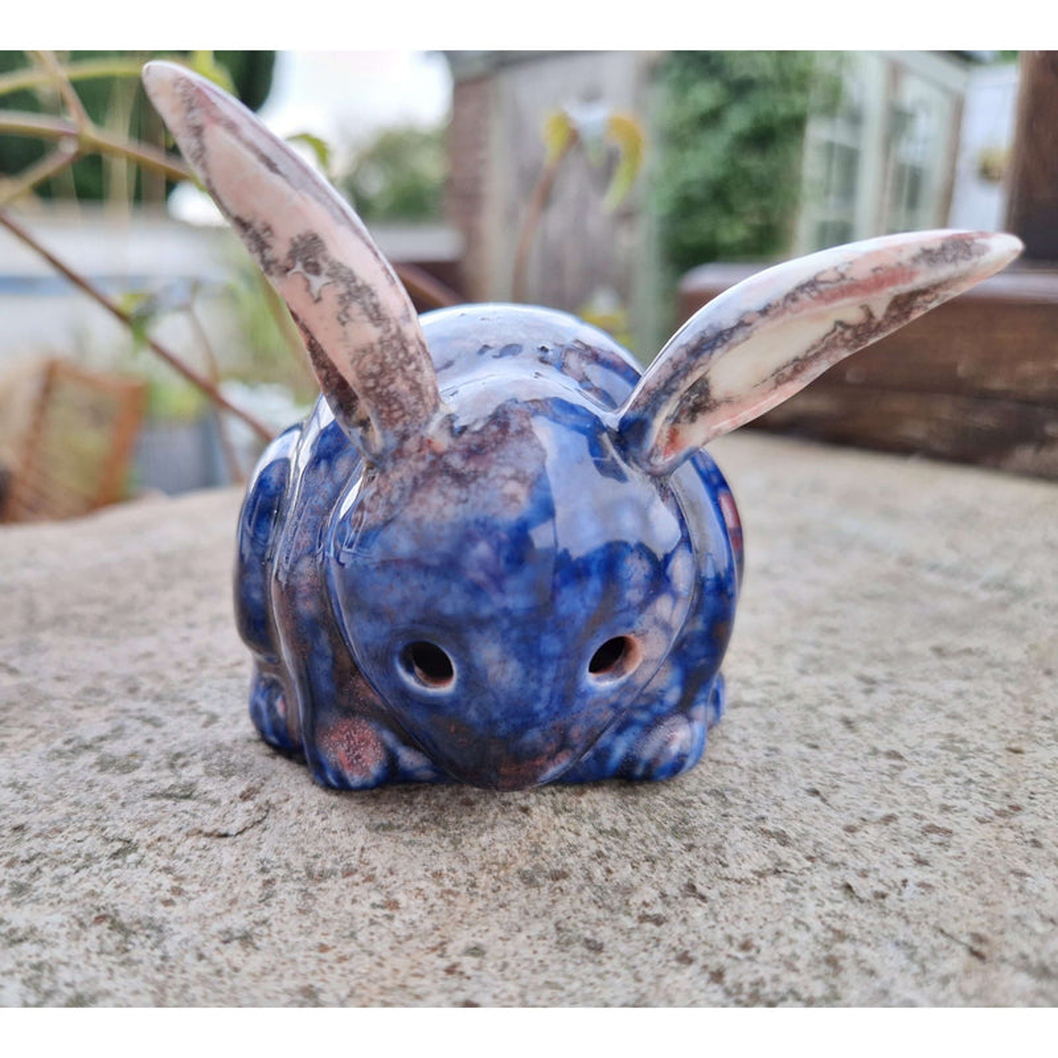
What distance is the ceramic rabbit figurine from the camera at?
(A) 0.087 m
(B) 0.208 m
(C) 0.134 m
(B) 0.208 m
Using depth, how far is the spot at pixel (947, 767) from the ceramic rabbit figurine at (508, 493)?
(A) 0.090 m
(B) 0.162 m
(A) 0.090 m
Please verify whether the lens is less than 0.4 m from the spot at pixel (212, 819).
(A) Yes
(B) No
(A) Yes
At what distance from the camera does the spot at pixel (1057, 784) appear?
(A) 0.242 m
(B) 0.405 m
(A) 0.242 m
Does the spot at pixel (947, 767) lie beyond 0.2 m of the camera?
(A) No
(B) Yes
(B) Yes
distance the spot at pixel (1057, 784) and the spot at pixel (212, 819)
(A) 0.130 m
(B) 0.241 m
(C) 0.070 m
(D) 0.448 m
(A) 0.130 m
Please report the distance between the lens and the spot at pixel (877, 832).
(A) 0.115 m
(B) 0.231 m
(B) 0.231 m
